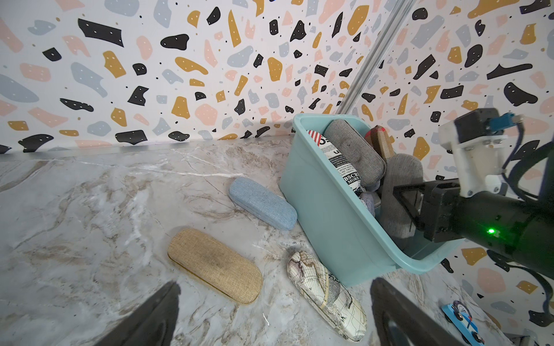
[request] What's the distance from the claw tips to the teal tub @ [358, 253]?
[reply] 26 centimeters in a straight line.
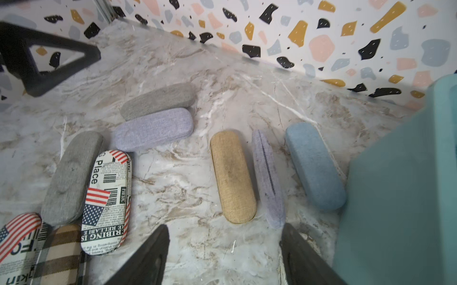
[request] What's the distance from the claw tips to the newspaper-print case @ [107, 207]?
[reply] 27 centimeters in a straight line.
